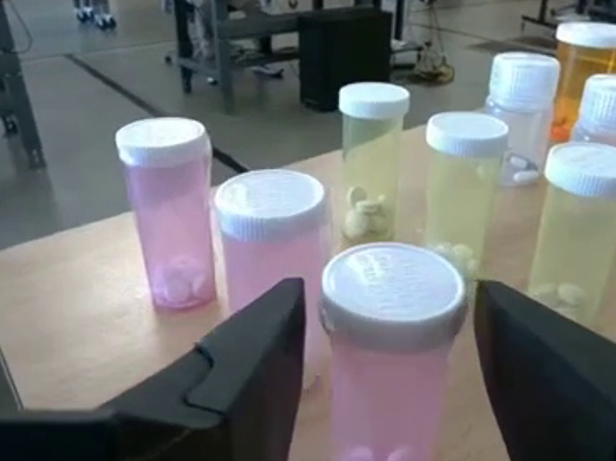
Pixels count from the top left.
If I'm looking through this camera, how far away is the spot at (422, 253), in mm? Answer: 106 mm
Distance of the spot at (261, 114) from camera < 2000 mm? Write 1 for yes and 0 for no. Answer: 0
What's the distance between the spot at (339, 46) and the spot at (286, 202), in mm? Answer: 3018 mm
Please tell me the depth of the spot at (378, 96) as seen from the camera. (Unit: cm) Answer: 20.3 cm
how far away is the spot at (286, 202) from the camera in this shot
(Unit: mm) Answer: 128 mm
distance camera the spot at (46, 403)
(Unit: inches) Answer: 6.3 in
